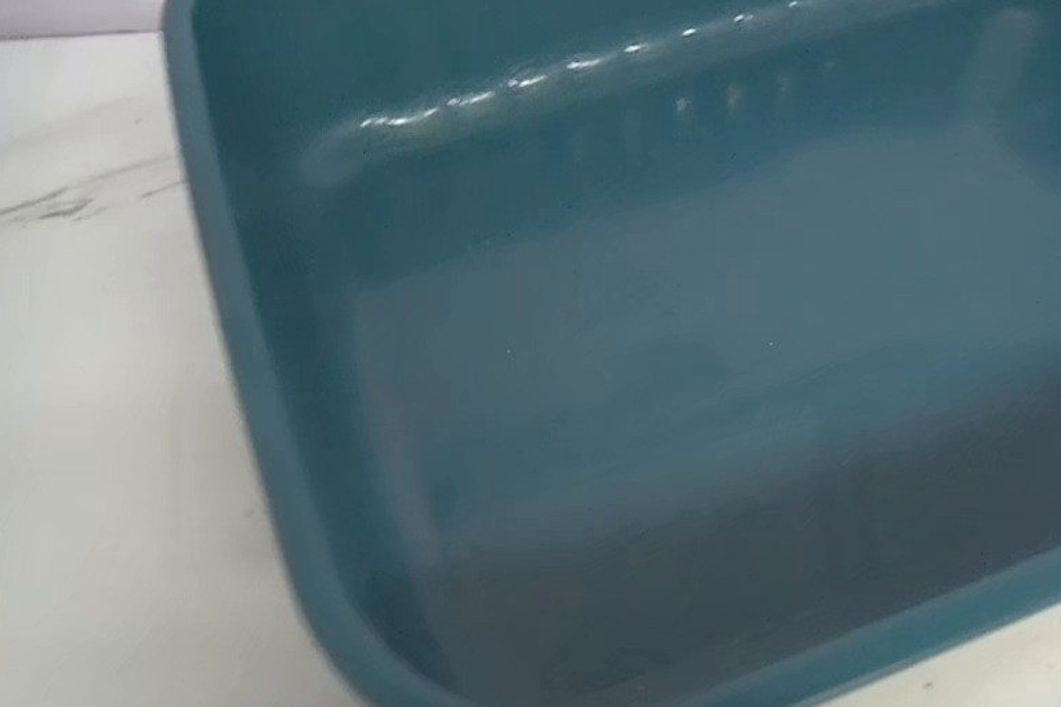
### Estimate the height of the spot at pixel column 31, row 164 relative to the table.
0.000 m

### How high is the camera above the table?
0.207 m

